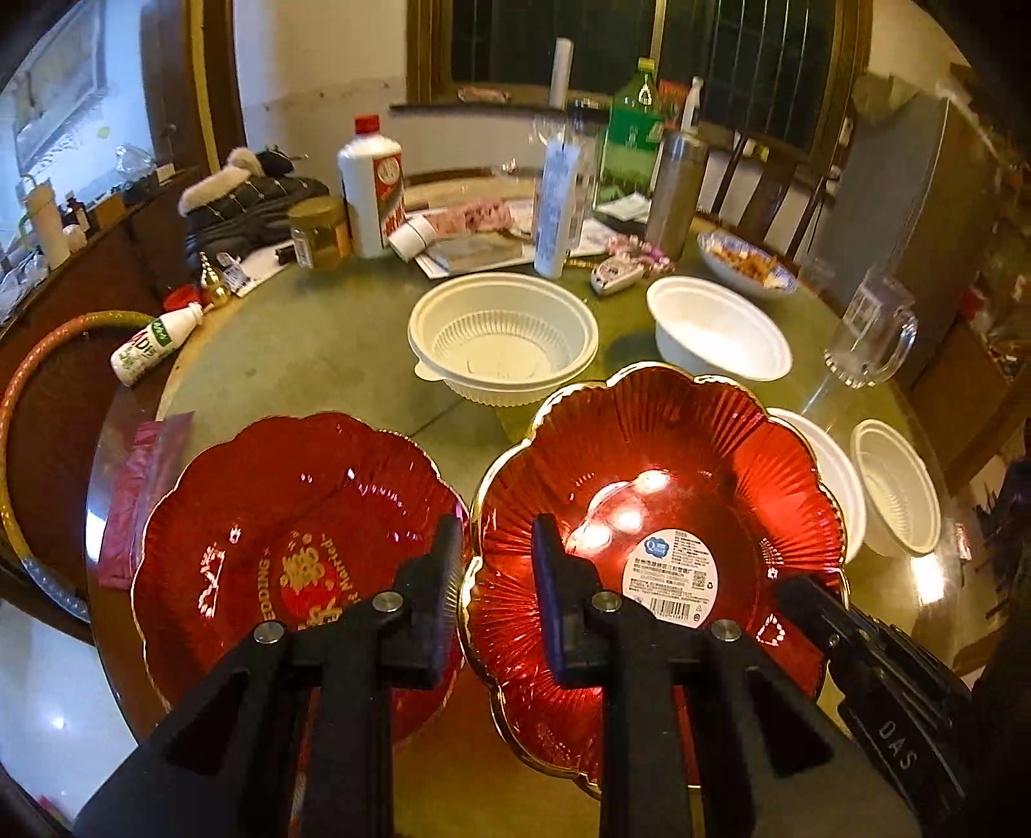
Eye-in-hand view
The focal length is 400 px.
To separate the red cap at pixel (367,125) from the green bottle at pixel (635,129) by inserting the gripper between them, on which side of the red cap at pixel (367,125) does it enter in the image, left or right?

right

Which way, rightward or leftward in the camera's view, must the steel flask at pixel (677,187) be slid to knock into the red cap at pixel (367,125)?

leftward

A time-of-flight sensor at the camera times light round trips. Which gives the shorter round trip: the white label at pixel (671,575) or the red cap at pixel (367,125)?

the white label

